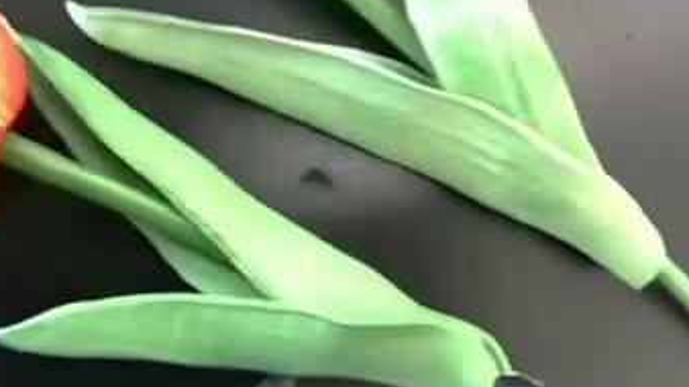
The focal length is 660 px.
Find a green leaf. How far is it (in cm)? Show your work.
Location: (429, 129)
Opposite edges: (360, 148), (396, 70)
Apparent size = sqrt((396 - 360)^2 + (148 - 70)^2) = 86 px
Real size: about 1.4 cm
Distance from the camera = focal length * real size / apparent size = 660 * 1.4 / 86 = 10.7 cm
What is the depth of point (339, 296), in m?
0.109
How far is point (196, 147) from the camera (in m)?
0.106
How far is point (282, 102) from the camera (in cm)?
10.6
